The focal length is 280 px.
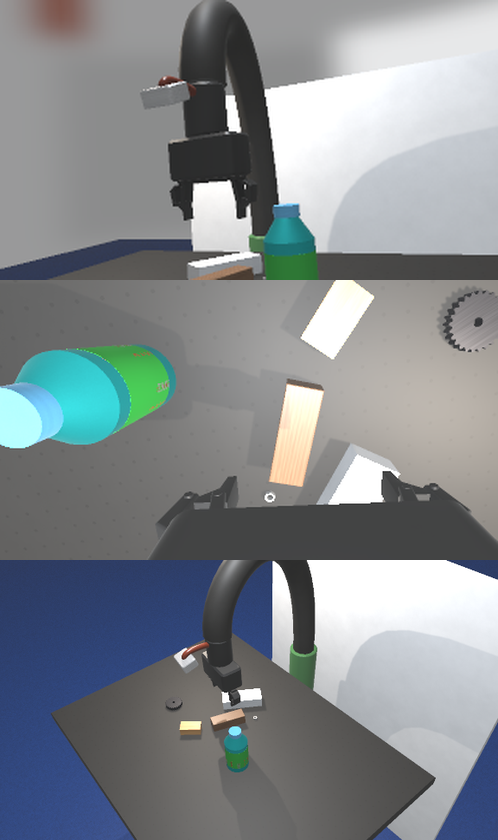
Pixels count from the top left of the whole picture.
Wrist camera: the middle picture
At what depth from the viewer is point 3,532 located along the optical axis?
1.159ft

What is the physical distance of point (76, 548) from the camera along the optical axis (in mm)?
348

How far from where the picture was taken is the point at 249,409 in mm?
267

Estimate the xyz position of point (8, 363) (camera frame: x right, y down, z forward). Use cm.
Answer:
(-20.0, -4.9, 29.1)

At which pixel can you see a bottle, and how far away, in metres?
(76, 395), 0.173 metres

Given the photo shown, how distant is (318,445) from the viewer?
0.875ft

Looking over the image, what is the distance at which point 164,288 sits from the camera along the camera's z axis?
0.248 m

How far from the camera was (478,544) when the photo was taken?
71 mm

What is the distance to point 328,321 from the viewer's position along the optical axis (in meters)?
0.213

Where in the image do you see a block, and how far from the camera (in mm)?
(296,432), 237 mm

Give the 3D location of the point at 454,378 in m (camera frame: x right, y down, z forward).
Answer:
(0.192, -0.039, 0.225)

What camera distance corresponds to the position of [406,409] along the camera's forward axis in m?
0.241

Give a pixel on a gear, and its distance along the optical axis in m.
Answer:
[484, 319], 0.198 m
